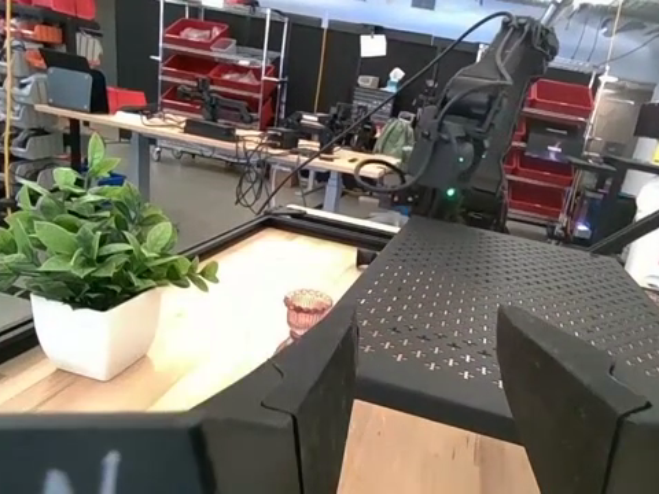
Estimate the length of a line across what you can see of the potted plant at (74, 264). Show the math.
True size ≈ 14.0 cm
Edge pixels: (18, 208), (152, 342)
Size in pixels = √((152 − 18)² + (342 − 208)²) = 190 px
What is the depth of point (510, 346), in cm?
9.6
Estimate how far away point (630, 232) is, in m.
0.705
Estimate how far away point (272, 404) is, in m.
0.060
